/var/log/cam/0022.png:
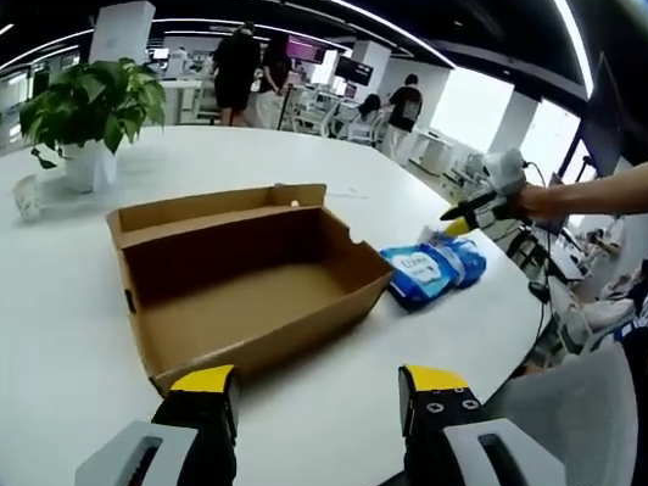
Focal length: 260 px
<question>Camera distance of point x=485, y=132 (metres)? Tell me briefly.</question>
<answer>Looks like 4.15 m.</answer>
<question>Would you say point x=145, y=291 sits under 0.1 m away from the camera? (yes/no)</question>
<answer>No.</answer>
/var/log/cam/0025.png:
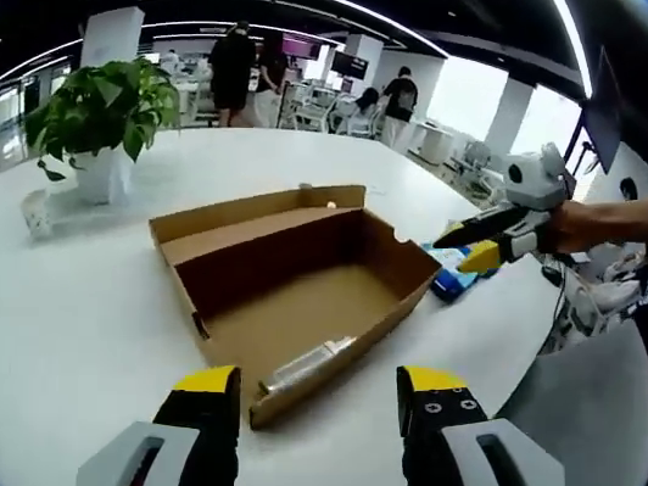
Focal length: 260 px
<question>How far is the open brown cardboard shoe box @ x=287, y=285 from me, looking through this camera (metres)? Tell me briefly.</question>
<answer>Roughly 0.35 m.</answer>
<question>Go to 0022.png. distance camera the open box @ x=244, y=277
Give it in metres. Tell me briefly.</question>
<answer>I'd estimate 0.35 m.</answer>
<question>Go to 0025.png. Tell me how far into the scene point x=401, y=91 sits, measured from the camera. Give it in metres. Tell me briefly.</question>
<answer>It's about 3.16 m away.</answer>
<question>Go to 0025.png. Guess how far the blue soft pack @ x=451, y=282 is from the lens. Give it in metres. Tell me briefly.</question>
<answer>The camera is 0.38 m from the blue soft pack @ x=451, y=282.</answer>
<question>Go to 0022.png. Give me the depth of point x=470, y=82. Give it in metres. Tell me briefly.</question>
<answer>Point x=470, y=82 sits about 4.16 m away.</answer>
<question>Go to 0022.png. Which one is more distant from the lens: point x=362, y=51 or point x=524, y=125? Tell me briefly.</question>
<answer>Point x=362, y=51 sits farther back.</answer>
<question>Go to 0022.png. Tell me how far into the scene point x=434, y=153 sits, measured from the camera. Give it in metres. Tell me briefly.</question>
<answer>4.43 m or so.</answer>
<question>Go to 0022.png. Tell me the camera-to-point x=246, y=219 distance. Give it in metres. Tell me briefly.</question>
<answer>Depth: 0.31 m.</answer>
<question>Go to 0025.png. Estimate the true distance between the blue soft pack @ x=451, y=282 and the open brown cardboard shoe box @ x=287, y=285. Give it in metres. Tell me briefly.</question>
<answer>approx 0.26 m</answer>
